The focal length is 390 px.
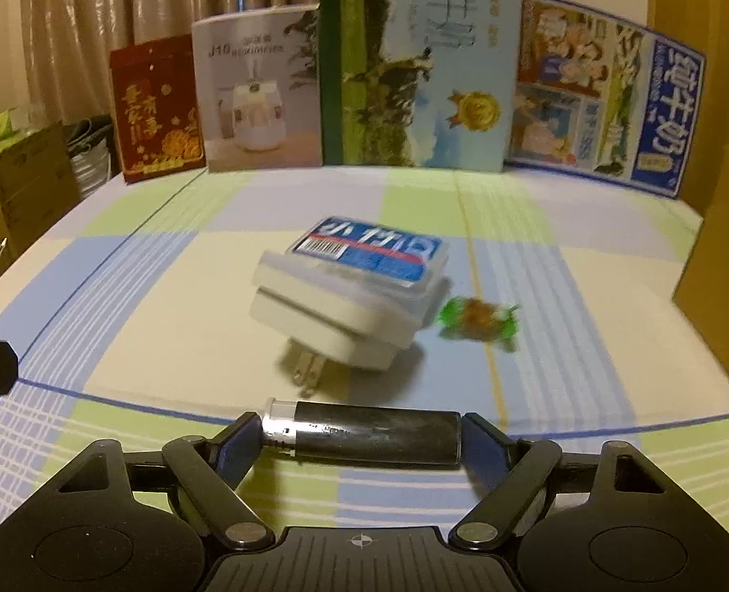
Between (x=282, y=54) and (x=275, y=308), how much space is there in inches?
12.16

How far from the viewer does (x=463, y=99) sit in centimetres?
36.4

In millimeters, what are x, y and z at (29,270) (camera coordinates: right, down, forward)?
(-308, -31, 266)

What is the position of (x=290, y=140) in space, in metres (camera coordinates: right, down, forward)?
(-0.078, -0.167, 0.394)

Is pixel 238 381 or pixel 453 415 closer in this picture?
pixel 453 415

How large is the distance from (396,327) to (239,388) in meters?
0.08

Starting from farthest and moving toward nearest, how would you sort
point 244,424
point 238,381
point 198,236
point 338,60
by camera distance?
point 338,60
point 198,236
point 238,381
point 244,424

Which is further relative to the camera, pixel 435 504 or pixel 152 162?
pixel 152 162

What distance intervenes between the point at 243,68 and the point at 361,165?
0.546ft

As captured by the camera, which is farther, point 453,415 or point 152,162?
point 152,162

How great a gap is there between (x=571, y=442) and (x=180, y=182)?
42.9cm

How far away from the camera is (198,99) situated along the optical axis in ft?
1.18

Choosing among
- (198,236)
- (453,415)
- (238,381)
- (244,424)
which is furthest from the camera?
(198,236)

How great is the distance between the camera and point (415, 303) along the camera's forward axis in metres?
0.20

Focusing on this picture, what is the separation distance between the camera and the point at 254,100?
36.4 cm

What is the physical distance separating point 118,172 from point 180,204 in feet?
3.88

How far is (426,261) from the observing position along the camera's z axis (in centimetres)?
20.7

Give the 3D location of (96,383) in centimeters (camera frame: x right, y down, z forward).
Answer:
(-14.5, 4.5, 17.3)

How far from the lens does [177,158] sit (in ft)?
1.34

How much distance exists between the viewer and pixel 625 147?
394mm

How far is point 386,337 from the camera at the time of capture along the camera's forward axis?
0.15 m

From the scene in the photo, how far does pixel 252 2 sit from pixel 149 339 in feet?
4.02

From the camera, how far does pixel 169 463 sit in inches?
2.95
